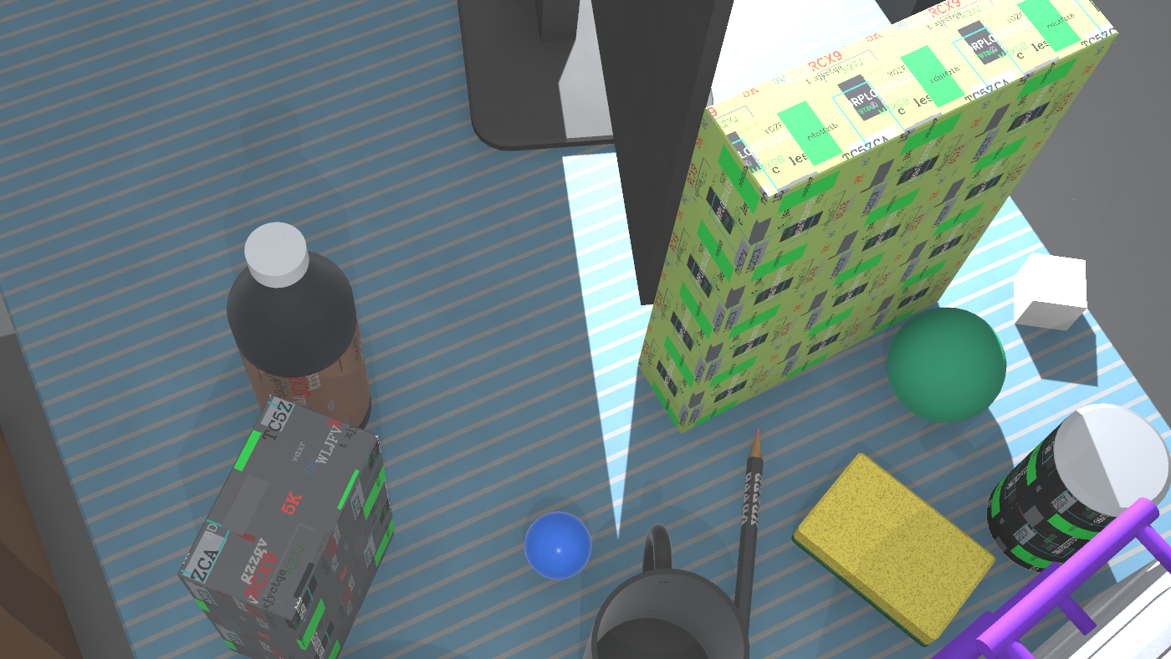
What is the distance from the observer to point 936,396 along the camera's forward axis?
859mm

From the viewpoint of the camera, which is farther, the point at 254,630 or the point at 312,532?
the point at 254,630

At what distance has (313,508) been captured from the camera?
68.7 cm

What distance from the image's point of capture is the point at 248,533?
67.9cm

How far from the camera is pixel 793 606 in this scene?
853 mm

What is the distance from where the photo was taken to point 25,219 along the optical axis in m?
0.925

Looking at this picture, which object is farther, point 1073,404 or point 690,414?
point 1073,404

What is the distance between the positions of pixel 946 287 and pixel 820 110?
314 mm

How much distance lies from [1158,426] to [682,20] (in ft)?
1.558

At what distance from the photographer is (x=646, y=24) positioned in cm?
73.1

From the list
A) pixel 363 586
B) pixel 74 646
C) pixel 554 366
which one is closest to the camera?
pixel 363 586

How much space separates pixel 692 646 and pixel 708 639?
0.023 m

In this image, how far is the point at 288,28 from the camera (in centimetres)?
100.3

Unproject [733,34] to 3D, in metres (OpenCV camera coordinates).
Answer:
(0.107, -0.213, 1.028)

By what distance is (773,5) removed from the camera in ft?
3.418

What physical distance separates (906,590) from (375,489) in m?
0.320

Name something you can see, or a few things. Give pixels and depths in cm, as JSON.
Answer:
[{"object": "bottle", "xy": [299, 327], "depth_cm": 72.8}]

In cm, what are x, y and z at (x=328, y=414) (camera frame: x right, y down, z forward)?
(-14.8, 4.9, 81.7)
